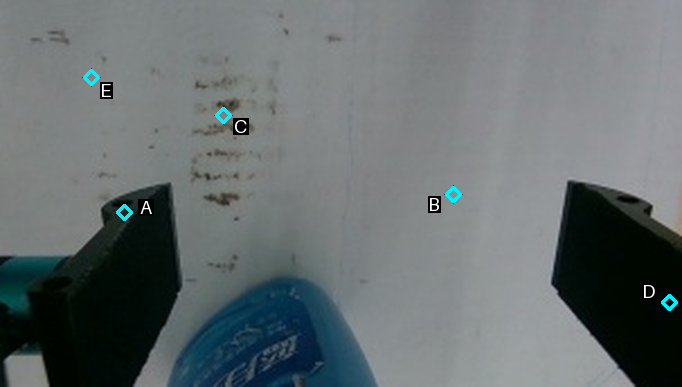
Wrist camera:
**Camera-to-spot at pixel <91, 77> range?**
213 mm.

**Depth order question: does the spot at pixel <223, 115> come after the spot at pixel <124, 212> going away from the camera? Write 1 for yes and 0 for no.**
1

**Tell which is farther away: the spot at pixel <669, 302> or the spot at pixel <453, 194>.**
The spot at pixel <453, 194>.

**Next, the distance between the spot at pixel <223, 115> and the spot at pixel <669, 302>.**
192 mm.

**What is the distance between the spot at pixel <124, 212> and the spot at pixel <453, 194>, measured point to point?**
202 mm.

